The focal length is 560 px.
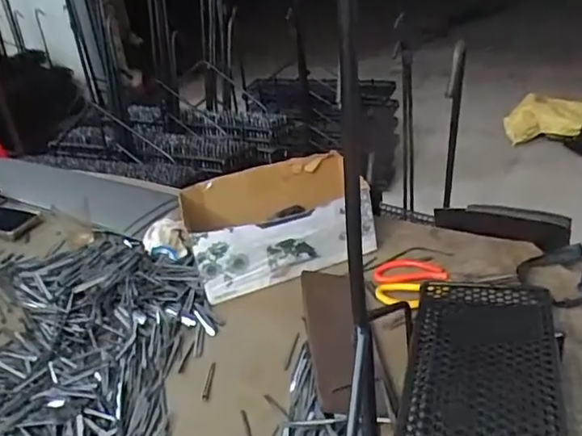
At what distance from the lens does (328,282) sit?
2.656 ft

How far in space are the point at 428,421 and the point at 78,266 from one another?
672mm

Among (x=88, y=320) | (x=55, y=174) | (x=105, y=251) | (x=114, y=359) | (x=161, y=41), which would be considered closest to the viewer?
(x=114, y=359)

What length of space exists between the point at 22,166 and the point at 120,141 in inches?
11.76

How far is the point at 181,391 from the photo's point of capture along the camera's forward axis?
68.4 cm

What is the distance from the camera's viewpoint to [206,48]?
203.5cm

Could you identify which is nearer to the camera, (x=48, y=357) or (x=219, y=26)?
(x=48, y=357)

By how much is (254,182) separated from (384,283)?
1.035 ft

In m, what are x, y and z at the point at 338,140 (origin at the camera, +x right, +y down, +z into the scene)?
(0.213, -0.352, 2.537)

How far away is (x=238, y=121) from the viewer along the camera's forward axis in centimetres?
175.0

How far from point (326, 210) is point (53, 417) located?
1.436 ft

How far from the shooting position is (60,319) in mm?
849

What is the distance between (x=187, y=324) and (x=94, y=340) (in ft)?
0.426

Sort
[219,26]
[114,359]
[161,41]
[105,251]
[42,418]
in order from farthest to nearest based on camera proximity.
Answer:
[219,26] > [161,41] > [105,251] > [114,359] > [42,418]

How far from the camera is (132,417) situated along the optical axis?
65.1 centimetres

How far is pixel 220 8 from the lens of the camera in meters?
2.089

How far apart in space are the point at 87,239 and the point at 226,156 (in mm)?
580

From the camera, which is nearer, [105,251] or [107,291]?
[107,291]

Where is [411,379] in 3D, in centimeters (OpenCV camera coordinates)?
(12.1, 16.2, 56.2)

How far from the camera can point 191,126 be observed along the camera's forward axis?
1.814 meters

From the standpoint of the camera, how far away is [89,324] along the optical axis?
826mm

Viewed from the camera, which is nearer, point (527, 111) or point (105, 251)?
point (105, 251)

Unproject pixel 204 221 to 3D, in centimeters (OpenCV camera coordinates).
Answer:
(-15.7, 0.7, 101.5)
